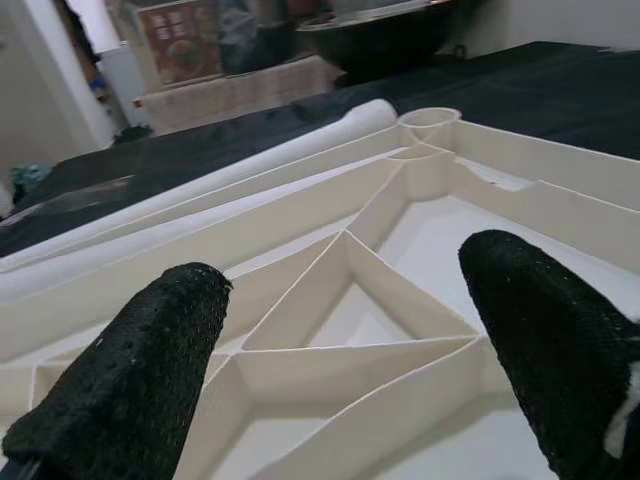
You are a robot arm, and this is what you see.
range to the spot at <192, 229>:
261 mm
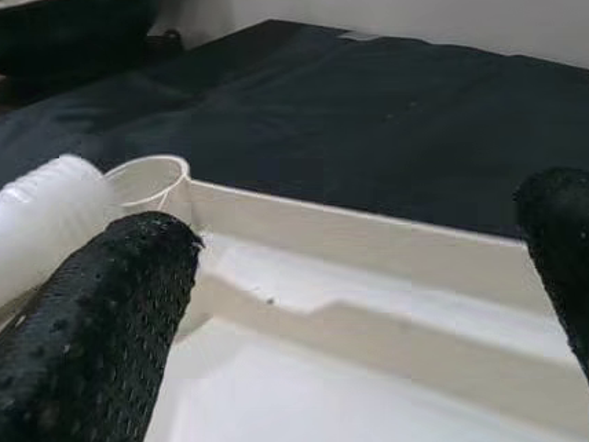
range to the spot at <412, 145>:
367 mm
